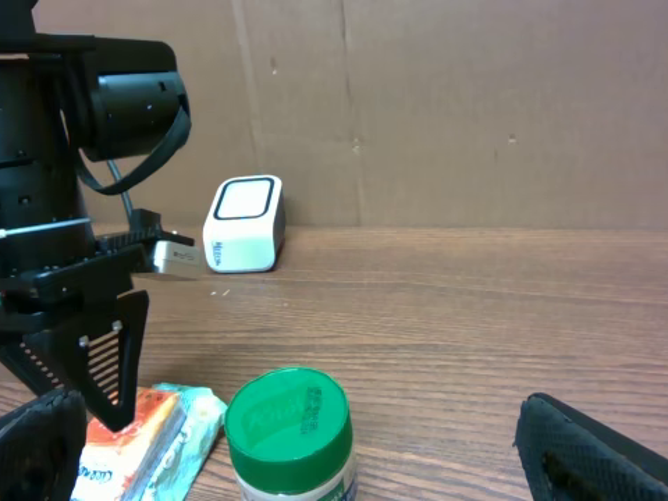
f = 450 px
To center on the teal packet located at (188, 451), the arm must translate left.
The three-part move needed to put the fingertips on the green-lidded jar located at (287, 422) is 0.009 metres to the left, 0.104 metres down and 0.100 metres forward.
The axial distance from the jaws to the teal packet located at (188, 451) is 0.141 metres.
